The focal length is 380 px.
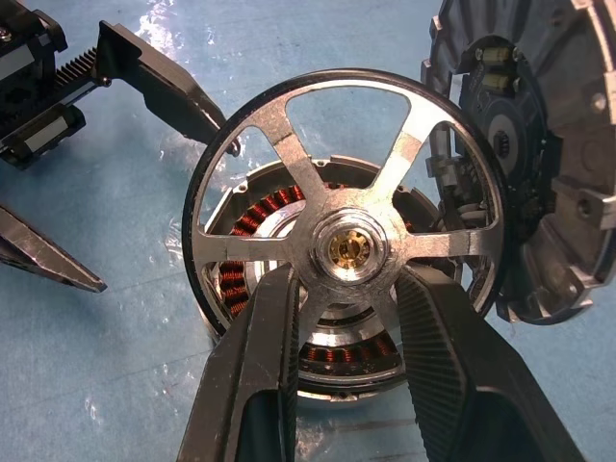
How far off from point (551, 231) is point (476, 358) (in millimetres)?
38

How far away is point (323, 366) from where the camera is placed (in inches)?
4.36

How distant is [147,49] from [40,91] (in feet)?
0.16

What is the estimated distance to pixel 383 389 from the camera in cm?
10.8

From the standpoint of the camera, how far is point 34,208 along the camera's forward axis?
0.567 feet

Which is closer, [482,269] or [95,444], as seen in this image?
[482,269]

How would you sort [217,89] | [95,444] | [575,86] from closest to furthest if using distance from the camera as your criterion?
[575,86], [95,444], [217,89]

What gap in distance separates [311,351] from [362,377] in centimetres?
1.7

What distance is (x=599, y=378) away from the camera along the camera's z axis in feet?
0.50

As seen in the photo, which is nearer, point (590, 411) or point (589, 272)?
point (589, 272)

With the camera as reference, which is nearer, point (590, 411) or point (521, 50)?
point (521, 50)

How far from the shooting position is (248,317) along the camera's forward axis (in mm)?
73

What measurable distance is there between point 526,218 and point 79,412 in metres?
0.15

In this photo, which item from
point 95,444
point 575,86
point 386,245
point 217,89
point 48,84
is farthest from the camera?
point 217,89

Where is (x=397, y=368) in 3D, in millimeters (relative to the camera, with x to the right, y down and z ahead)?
(27, 39, 108)

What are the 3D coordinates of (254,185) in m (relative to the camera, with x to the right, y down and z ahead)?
(-0.019, -0.019, 0.151)

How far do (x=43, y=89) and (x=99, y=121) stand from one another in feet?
0.15

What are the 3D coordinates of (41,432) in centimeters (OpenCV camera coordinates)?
(-8.8, 6.8, 12.8)

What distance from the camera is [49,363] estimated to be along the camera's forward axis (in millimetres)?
139

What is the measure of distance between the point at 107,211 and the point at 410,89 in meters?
0.14

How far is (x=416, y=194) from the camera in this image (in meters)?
0.15

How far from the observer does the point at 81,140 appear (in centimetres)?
19.6

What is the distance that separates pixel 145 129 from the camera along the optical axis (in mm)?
203
